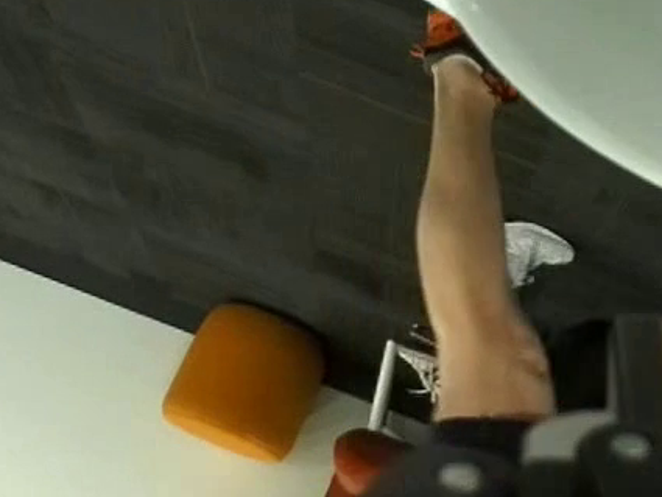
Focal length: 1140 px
Camera distance of point (31,410)? I need it in centimeters. Round it.

Approx. 443cm.

Looking at this photo, what's the depth of point (616,204)? I need it in centimeters. Round it.

Approx. 230cm.

Depth-wise, how much farther is point (281,365) than point (558,158)? I need it in centimeters. Round it.

Approx. 210cm.

Please give distance of point (616,204) from point (22,214). I need it in centimeters. Round it.

Approx. 251cm.

How far away does point (22,214) sit from the point where this was shot? I need it in centimeters. Round it.

Approx. 422cm.

what is distance of point (128,449) to the camera
I need it in centimeters. Round it.

Approx. 441cm.

